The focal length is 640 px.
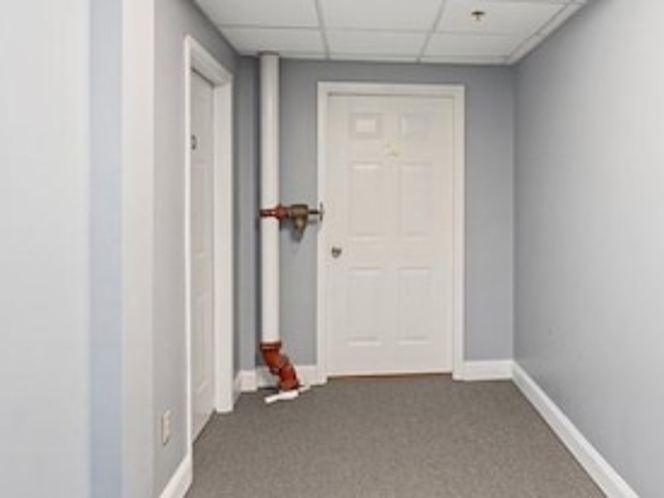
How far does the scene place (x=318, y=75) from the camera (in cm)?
441

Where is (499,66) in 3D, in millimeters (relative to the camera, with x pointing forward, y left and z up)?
(4355, -1205, 1299)

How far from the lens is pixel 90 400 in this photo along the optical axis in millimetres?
1987

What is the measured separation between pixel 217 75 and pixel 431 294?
2.08 meters

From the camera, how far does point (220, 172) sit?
4.04m

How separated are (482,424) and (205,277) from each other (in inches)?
70.6

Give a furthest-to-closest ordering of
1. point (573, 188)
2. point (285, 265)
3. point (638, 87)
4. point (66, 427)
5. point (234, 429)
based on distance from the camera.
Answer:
point (285, 265), point (234, 429), point (573, 188), point (638, 87), point (66, 427)

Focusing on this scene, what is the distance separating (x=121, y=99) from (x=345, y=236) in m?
2.74

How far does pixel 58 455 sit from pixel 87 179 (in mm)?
744

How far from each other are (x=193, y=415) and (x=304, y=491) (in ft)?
2.73

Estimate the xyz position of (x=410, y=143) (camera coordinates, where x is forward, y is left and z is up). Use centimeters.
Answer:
(449, -59, 76)

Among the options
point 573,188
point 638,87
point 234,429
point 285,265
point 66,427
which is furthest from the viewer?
point 285,265

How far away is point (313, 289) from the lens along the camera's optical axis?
15.0 ft

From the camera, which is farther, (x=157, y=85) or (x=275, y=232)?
(x=275, y=232)

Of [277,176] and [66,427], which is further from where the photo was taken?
[277,176]

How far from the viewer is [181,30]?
2935mm

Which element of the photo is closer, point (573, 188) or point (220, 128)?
point (573, 188)

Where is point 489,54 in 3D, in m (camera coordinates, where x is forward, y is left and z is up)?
(3.98, -1.04, 1.26)

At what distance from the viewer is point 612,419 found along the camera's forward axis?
105 inches

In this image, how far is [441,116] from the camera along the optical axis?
446 cm

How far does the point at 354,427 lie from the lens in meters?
3.69

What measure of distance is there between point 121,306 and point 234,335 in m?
2.44

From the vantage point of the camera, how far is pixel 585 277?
118 inches
